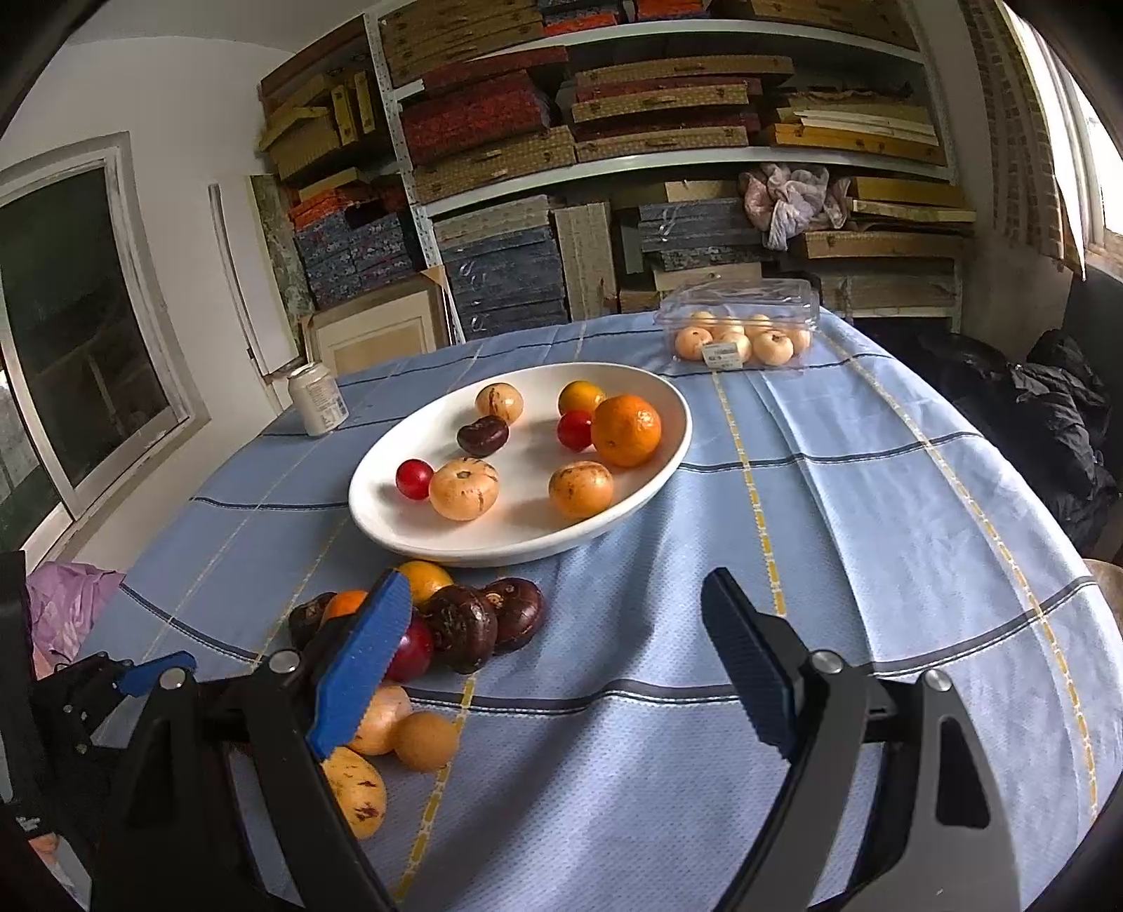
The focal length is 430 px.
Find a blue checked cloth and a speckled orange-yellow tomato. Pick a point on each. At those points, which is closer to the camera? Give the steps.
Blue checked cloth: at (614, 777), depth ~ 13.5 cm
Speckled orange-yellow tomato: at (579, 485), depth ~ 24.3 cm
Compare the depths: 13.5 < 24.3
Closer to the camera: blue checked cloth
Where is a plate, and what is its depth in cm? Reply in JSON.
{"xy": [524, 527], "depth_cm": 26.9}
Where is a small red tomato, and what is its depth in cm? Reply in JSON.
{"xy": [575, 428], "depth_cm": 32.0}
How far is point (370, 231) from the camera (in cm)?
135.5
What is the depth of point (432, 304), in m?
1.328
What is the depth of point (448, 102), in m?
0.931
